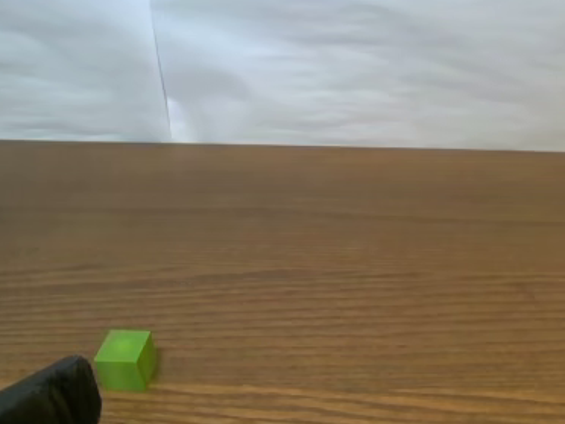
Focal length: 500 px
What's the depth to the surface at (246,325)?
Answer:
around 36.5 centimetres
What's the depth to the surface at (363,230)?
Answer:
around 47.1 centimetres
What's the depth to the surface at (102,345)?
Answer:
around 32.3 centimetres
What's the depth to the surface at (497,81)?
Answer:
around 57.7 centimetres
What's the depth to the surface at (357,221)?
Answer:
around 48.5 centimetres
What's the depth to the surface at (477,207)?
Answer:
around 49.9 centimetres
